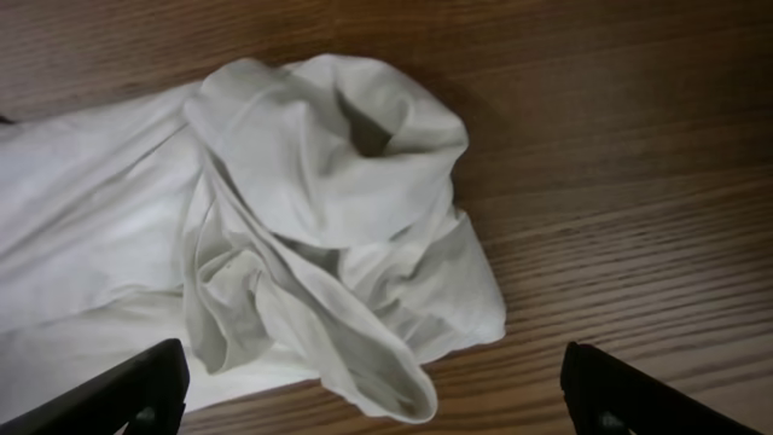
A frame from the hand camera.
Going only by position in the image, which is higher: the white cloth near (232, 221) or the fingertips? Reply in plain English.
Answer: In the image, the white cloth near (232, 221) appears higher than the fingertips.
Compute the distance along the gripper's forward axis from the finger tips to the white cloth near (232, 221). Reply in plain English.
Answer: Measured along the approach axis, the fingertips are short of the white cloth near (232, 221) by 9.4cm.
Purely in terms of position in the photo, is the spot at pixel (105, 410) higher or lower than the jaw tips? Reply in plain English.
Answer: The spot at pixel (105, 410) is lower in the photo.
